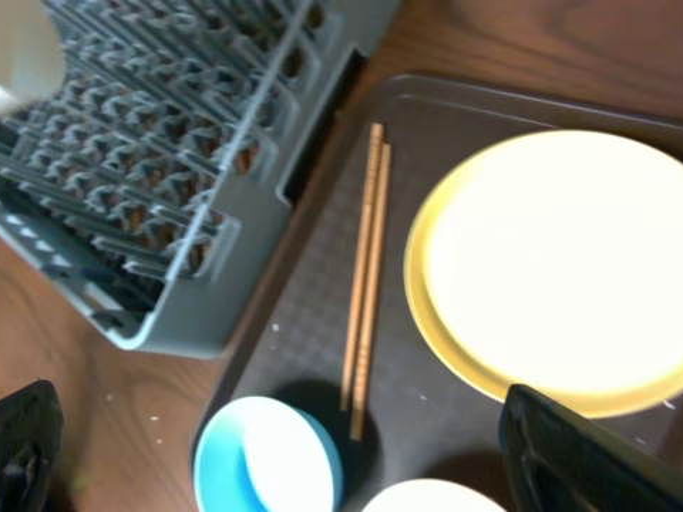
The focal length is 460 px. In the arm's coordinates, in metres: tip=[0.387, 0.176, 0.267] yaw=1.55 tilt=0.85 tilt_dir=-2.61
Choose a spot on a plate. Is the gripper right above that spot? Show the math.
Plate: at (571, 246)
Spot straight below the gripper: (477, 391)
Gap right in the image ≈ 0.069 m
Gap up in the image ≈ 0.094 m
Image right, in the arm's axes = (cos(yaw), sin(yaw)) = (cos(1.55), sin(1.55)) = (0.021, 1.000)
Image up, in the arm's axes = (-sin(yaw), cos(yaw)) = (-1.000, 0.021)
Move = gap right × image right + gap up × image up = 0.069 × (0.021, 1.000) + 0.094 × (-1.000, 0.021) = (-0.093, 0.071) m
Goal = tip + move = (0.387, 0.176) + (-0.093, 0.071) = (0.294, 0.247) m
Distance to move = √((-0.093)² + 0.071²) = 0.117 m
Lined up (within 0.02 m)? 0.117 ≥ 0.02, so no
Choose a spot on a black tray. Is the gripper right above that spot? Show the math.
Black tray: at (444, 115)
Spot straight below the gripper: (477, 391)
Gap right in the image ≈ -0.002 m
Gap up in the image ≈ 0.215 m
Image right, in the arm's axes = (cos(yaw), sin(yaw)) = (cos(1.55), sin(1.55)) = (0.021, 1.000)
Image up, in the arm's axes = (-sin(yaw), cos(yaw)) = (-1.000, 0.021)
Move = gap right × image right + gap up × image up = -0.002 × (0.021, 1.000) + 0.215 × (-1.000, 0.021) = (-0.215, 0.003) m
Goal = tip + move = (0.387, 0.176) + (-0.215, 0.003) = (0.172, 0.179) m
Distance to move = √((-0.215)² + 0.003²) = 0.215 m
Lined up (within 0.02 m)? 0.215 ≥ 0.02, so no
